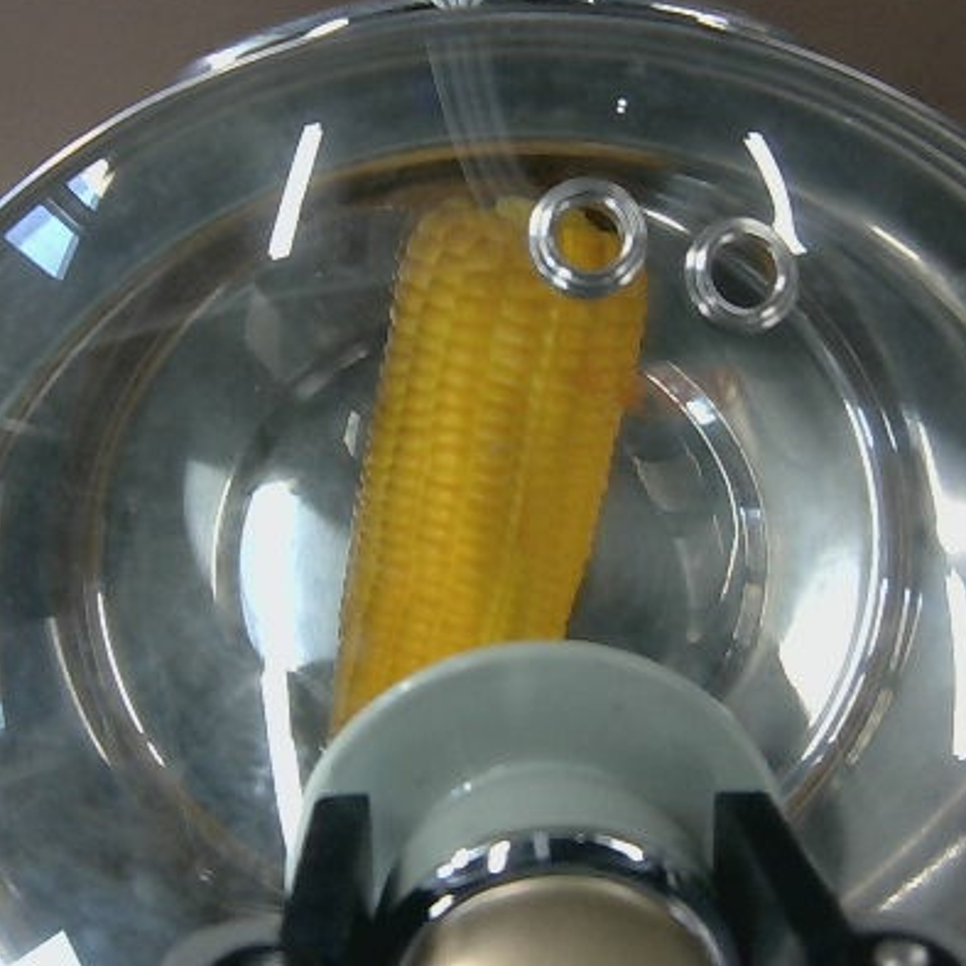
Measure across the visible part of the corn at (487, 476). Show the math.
Actual size ≈ 4.8 cm
Endpoints: (368, 455), (602, 496)
Size in the image = √((602 - 368)² + (496 - 455)²) = 238 px
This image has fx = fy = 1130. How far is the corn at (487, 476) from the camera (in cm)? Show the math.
Depth = focal length · actual size / size in the image = 1130 · 4.8 / 238 = 22.8 cm
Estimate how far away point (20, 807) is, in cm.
21.6
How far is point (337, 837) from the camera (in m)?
0.14
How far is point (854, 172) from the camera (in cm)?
18.1
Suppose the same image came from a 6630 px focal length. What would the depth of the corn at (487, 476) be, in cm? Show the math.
Depth = focal length · actual size / size in the image = 6630 · 4.8 / 238 = 133.7 cm
